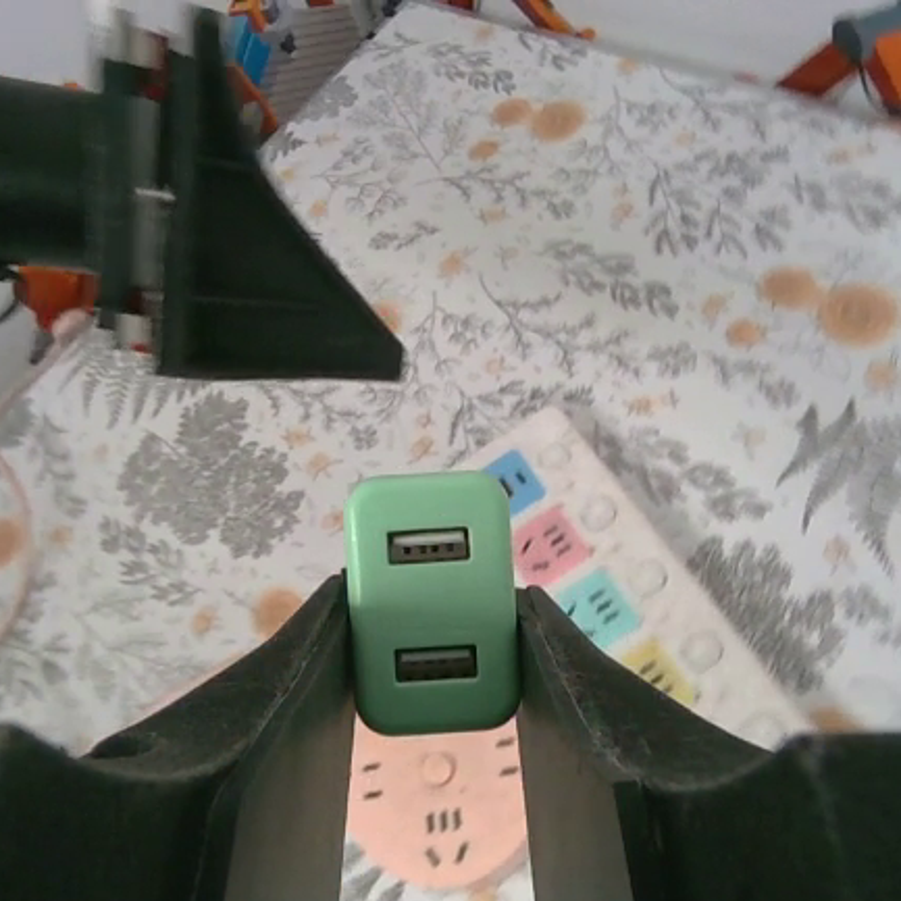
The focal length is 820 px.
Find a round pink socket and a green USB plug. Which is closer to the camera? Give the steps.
Round pink socket: at (435, 810), depth ≈ 36.8 cm
Green USB plug: at (427, 535), depth ≈ 12.6 cm
Compare the depths: 12.6 < 36.8
Answer: green USB plug
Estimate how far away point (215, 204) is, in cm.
24.2
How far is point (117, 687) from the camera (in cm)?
49.0
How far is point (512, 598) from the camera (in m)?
0.125
